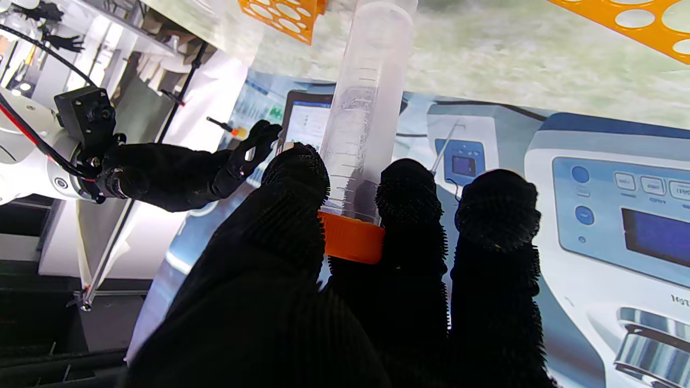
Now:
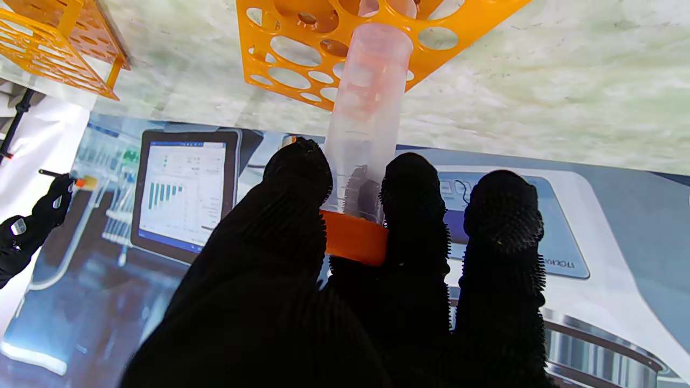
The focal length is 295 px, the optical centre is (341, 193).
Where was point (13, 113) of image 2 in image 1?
[188, 69]
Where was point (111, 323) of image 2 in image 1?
hidden
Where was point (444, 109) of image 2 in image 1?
out of view
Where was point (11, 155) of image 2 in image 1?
[184, 104]
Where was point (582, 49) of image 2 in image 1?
out of view
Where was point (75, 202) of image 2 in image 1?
[228, 149]
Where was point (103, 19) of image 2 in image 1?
out of view
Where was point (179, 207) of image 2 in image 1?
hidden
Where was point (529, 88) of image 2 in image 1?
out of view
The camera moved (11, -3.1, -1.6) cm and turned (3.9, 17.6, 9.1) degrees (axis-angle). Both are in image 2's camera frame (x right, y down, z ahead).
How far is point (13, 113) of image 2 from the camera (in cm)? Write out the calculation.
In image 1: (188, 69)
Lens distortion: too large to triangulate
Depth ≈ 117.8 cm
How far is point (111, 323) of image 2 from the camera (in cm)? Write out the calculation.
In image 1: hidden, so can't triangulate
Depth ≈ 80.4 cm
